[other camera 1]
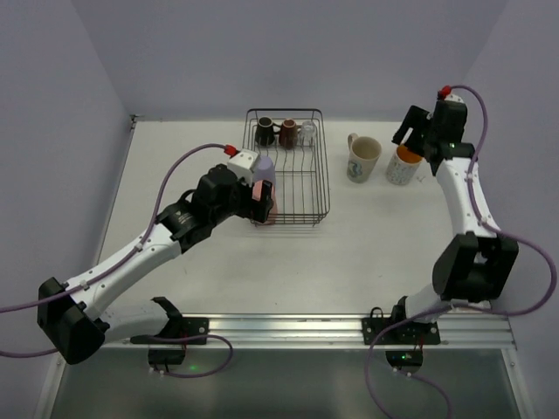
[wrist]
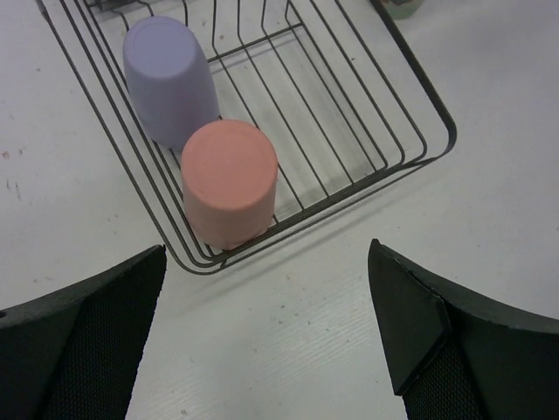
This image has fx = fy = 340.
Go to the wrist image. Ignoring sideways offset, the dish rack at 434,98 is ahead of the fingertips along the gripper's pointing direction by 18.4cm.
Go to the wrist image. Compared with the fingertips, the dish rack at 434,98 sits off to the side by 13.7cm to the right.
